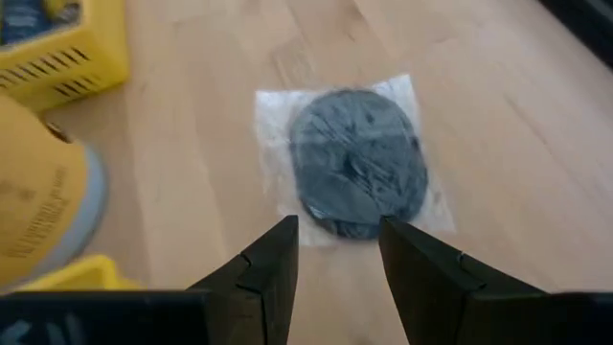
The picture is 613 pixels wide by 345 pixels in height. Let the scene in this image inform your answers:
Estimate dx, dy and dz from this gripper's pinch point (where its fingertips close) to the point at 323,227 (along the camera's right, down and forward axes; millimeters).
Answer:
(-2, 11, 64)

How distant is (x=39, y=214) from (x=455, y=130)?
0.759 ft

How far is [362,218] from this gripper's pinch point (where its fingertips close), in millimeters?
63

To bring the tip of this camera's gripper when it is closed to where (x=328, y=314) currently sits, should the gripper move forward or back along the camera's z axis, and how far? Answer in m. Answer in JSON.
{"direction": "forward", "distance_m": 0.045}

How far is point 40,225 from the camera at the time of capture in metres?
0.157

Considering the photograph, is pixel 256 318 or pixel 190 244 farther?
pixel 190 244

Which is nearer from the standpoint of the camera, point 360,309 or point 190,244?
point 360,309

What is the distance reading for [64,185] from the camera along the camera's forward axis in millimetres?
168

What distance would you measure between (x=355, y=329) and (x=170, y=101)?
7.61 inches

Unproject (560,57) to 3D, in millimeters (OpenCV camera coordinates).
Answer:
(162, -75, 197)

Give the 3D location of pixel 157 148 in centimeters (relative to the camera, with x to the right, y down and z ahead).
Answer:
(-10.2, -1.8, 21.0)

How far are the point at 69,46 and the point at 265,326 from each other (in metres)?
0.218

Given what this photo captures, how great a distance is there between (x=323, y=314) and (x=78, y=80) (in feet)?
0.728

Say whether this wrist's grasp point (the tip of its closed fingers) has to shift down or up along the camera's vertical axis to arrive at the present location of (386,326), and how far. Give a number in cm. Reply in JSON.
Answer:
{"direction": "down", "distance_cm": 5.4}

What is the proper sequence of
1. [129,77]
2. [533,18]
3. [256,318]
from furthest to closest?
[129,77] → [533,18] → [256,318]

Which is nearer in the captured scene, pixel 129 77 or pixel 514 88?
pixel 514 88

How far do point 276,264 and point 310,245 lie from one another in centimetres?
10.3

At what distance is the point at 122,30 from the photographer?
25.2 cm

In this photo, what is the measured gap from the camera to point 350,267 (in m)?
0.162

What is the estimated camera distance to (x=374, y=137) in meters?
0.183

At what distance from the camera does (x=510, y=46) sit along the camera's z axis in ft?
0.676

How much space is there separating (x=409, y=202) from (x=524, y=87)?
108mm

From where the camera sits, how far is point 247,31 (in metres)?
0.246

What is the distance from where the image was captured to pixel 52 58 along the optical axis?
0.628ft

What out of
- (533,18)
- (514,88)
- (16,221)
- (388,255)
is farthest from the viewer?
(533,18)

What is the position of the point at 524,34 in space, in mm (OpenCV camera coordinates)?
(147, -95, 209)

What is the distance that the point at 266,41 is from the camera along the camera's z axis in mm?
238
